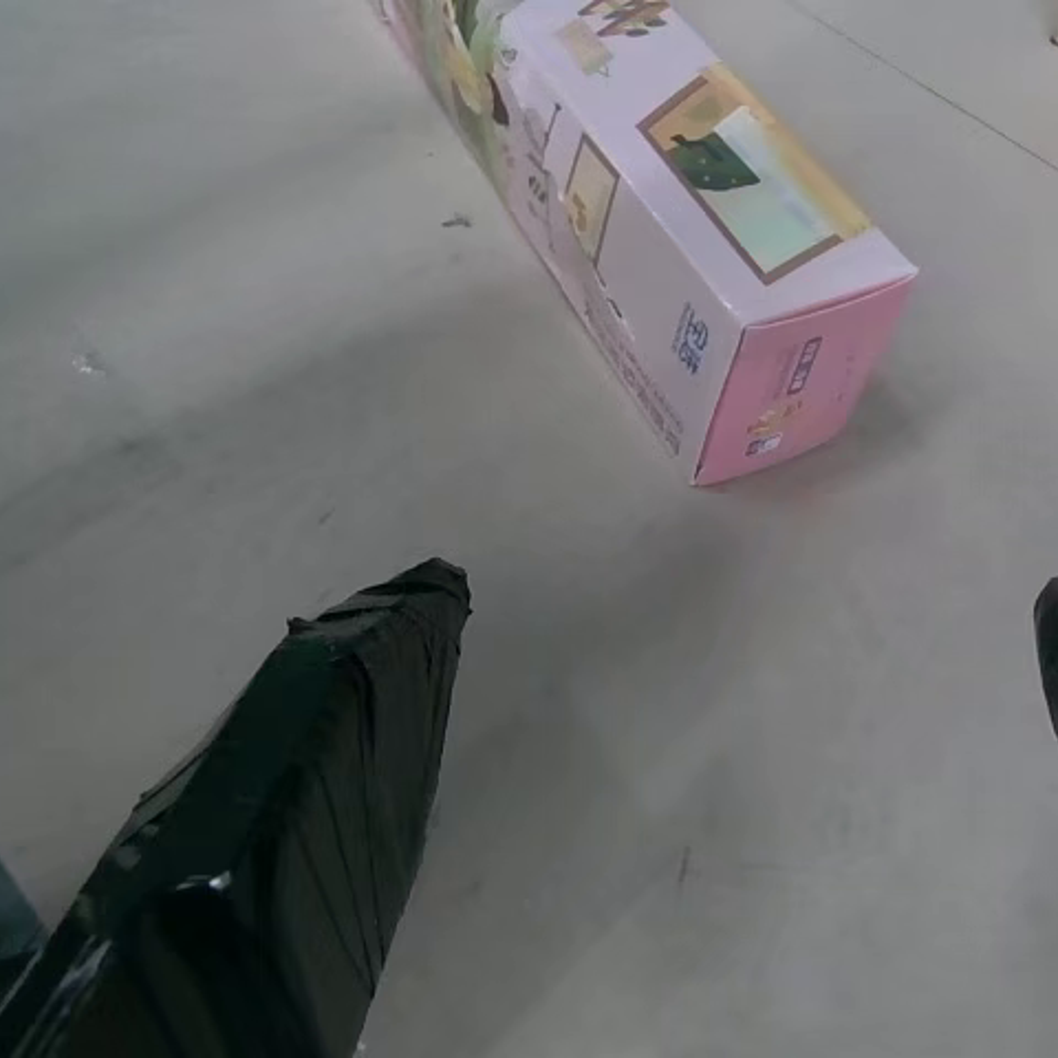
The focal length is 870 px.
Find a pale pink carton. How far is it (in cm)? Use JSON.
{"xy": [730, 281], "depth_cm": 16.5}
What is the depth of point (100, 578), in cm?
17.2
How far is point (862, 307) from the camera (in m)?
0.173
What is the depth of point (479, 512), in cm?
19.2
